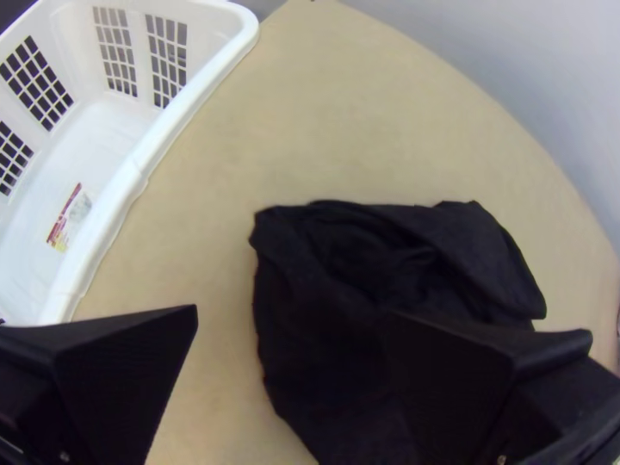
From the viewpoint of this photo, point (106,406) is 4.6 cm away.
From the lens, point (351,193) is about 24.1 cm away.
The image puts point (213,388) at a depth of 17.6 cm.
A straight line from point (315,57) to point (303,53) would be 1.3 cm long.
